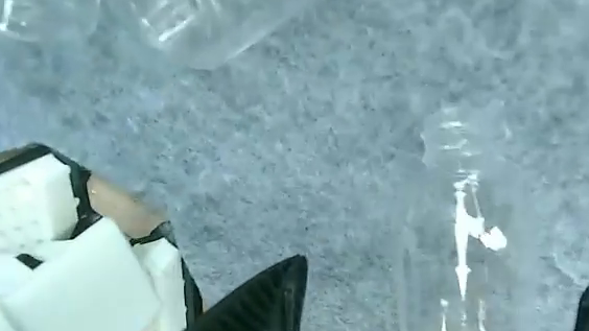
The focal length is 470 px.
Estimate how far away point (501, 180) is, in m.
0.149
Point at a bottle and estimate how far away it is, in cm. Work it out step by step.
Position in the image: (465, 267)
Edges: (398, 268), (532, 268)
Span in pixels = 532 - 398 = 134 px
True span ~ 4.6 cm
Distance from the camera = focal length * true span / span in pixels = 470 * 4.6 / 134 = 16.1 cm
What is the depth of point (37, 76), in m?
0.171
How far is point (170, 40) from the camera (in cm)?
15.3
